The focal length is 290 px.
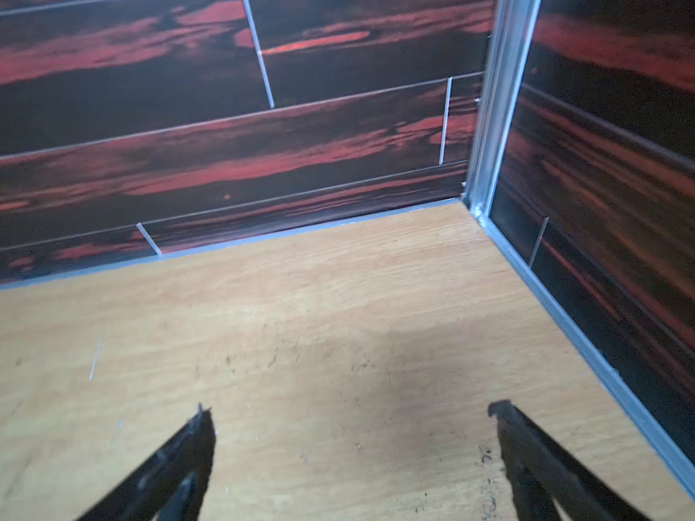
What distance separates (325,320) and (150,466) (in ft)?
0.810

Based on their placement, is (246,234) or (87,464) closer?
(87,464)

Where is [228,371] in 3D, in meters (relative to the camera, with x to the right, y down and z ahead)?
(-0.115, 0.101, 0.285)

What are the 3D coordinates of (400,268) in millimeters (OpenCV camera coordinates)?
(66, 8, 357)

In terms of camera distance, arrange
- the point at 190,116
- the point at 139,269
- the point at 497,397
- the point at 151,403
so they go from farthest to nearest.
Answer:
the point at 139,269 > the point at 190,116 > the point at 151,403 > the point at 497,397

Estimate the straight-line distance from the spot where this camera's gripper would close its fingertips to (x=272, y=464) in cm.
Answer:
17.2

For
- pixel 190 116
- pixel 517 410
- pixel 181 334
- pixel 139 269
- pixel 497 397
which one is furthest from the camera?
pixel 139 269

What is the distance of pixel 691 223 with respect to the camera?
0.212m

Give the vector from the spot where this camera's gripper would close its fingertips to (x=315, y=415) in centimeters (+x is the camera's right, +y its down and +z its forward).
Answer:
(-2.8, 7.2, 15.2)

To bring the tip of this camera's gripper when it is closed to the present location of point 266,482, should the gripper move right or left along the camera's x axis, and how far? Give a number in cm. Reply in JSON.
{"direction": "left", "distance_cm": 6.1}

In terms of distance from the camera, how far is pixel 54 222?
40.3 cm

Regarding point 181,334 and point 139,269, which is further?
point 139,269

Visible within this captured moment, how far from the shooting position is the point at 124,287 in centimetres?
39.1

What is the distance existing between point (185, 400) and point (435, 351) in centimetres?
23.6

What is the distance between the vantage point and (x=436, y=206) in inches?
17.24

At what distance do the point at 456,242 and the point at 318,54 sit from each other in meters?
0.269

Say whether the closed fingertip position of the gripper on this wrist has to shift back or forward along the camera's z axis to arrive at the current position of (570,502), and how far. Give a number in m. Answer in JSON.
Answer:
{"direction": "back", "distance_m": 0.041}

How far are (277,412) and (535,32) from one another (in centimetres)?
45.4

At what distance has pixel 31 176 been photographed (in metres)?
0.364

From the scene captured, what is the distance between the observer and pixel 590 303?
305 mm

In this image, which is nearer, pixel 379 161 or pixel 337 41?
pixel 337 41

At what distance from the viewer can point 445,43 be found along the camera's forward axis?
34.4 centimetres

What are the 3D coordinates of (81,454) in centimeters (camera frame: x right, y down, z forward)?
(-22.4, 15.2, 24.8)

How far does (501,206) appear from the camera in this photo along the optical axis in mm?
427

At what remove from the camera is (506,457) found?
0.075 m

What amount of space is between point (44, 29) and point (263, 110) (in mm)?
210

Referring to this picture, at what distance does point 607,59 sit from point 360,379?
0.341 metres
